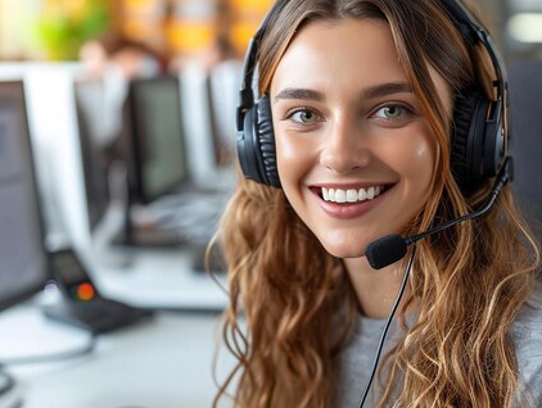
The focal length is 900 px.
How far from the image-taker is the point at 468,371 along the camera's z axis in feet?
2.86

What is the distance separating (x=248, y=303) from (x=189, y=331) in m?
0.60

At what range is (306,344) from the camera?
1.09m

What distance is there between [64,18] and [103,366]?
580cm

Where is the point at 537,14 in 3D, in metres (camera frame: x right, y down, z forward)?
(2.68, -1.90, 8.87)

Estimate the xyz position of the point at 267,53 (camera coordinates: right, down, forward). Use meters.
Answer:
(0.00, -0.16, 0.98)

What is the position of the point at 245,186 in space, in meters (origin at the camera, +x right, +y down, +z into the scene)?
(-0.03, -0.02, 1.15)

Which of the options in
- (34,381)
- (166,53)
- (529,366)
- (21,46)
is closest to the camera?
(529,366)

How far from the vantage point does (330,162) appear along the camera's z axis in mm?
887

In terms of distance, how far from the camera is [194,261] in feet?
7.06

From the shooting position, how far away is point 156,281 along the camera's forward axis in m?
2.05

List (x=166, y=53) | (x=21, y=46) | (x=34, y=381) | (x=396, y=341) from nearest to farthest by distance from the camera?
(x=396, y=341) < (x=34, y=381) < (x=21, y=46) < (x=166, y=53)

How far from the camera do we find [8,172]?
4.81ft

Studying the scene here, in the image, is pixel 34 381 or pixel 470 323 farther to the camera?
pixel 34 381

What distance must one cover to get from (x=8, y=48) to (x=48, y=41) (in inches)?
51.8

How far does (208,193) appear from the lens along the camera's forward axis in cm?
319

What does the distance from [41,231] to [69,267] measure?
0.29 metres

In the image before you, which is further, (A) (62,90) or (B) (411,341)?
(A) (62,90)

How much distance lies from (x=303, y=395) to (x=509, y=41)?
837 cm

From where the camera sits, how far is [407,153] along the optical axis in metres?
0.89

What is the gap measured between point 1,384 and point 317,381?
591mm

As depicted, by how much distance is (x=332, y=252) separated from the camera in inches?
36.9
